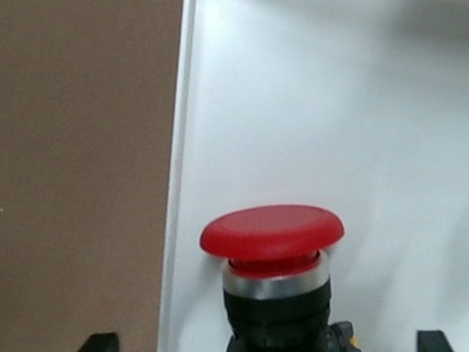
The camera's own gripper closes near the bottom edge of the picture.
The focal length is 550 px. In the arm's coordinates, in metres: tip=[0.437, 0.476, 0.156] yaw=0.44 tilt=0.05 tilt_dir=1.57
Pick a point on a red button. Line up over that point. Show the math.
Red button: at (274, 291)
Spot straight below the gripper: (267, 345)
Gap right in the image ~ 0.003 m
Gap up in the image ~ 0.025 m
Image right, in the arm's axes = (cos(yaw), sin(yaw)) = (cos(0.44), sin(0.44)) = (0.905, 0.426)
Image up, in the arm's axes = (-sin(yaw), cos(yaw)) = (-0.426, 0.905)
Move = gap right * image right + gap up * image up = 0.003 * (0.905, 0.426) + 0.025 * (-0.426, 0.905) = (-0.008, 0.024) m
Goal = tip + move = (0.437, 0.476) + (-0.008, 0.024) = (0.429, 0.500) m
Distance to move = sqrt((-0.008)**2 + 0.024**2) = 0.025 m
Lined up to begin with (within 0.02 m)? 0.025 >= 0.02, so no
